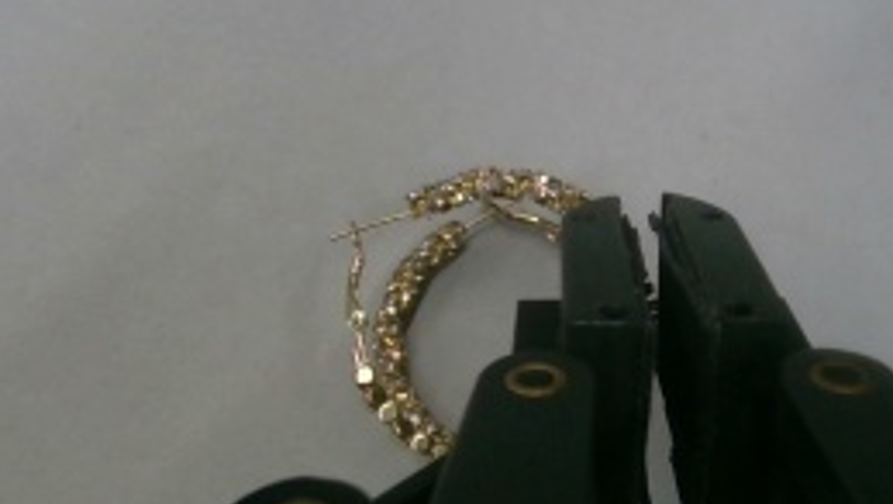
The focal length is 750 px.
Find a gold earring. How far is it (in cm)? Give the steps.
Location: (494, 191)
Edges: (363, 394), (487, 167)
Span in pixels = sqrt((487 - 363)^2 + (394 - 167)^2) = 259 px
True span: about 4.3 cm
Depth = focal length * true span / span in pixels = 750 * 4.3 / 259 = 12.5 cm
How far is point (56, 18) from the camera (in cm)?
14.0
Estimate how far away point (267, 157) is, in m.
0.13
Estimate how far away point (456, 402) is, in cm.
11.5
